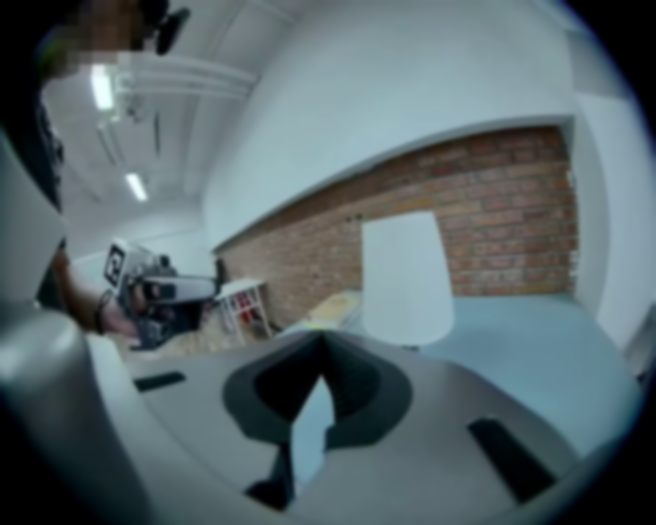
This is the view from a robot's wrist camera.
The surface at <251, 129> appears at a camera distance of 115 cm.
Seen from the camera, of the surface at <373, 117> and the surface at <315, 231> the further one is the surface at <315, 231>.
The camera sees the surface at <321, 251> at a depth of 110 cm.
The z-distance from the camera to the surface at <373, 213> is 78 cm.
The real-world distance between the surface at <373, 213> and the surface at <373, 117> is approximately 46 cm.
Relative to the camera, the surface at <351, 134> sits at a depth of 61 cm.
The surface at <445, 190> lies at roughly 54 cm from the camera.
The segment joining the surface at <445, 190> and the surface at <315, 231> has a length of 82 cm.
